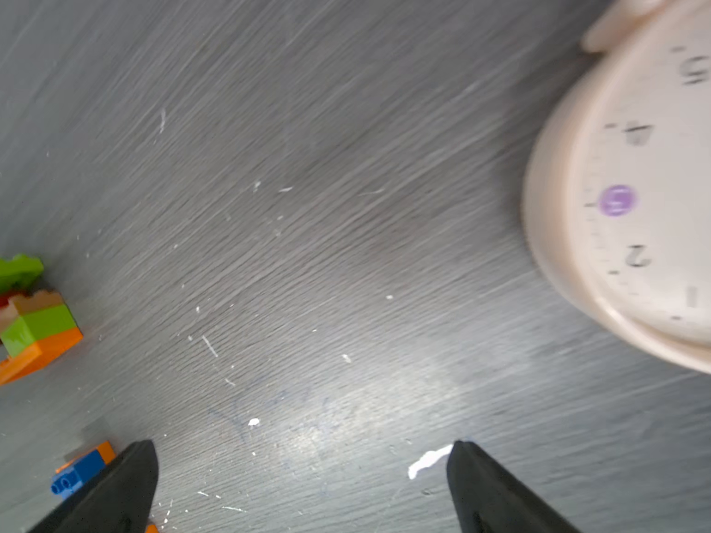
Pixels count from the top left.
Q1. State whether the cream toy clock at <658, 192> appears left or right of the gripper.
A1. right

Q2. By how much should the gripper move forward to bring its tips level with the cream toy clock at <658, 192>? I need it in cm. Leave out the unit.
A2. 4.2

Q3. Need the vertical delta between the gripper's pointing axis and the cream toy clock at <658, 192> in gripper coordinates. I need it in cm. Leave out the unit. Positive means down.
A3. -6.6

